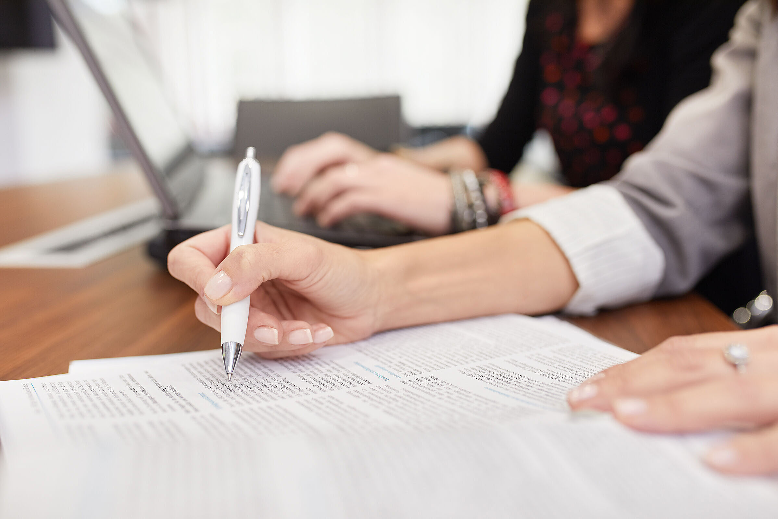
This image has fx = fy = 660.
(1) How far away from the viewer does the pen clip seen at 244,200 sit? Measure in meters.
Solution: 0.380 meters
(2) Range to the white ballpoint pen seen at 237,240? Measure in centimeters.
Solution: 37.8 centimeters
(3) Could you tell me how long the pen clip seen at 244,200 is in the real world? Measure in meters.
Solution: 0.043 meters
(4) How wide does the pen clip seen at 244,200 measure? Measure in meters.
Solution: 0.007 meters
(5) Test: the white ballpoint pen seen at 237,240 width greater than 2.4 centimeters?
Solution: no
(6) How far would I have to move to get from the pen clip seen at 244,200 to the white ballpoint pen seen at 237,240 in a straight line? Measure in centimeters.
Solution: 2.3 centimeters
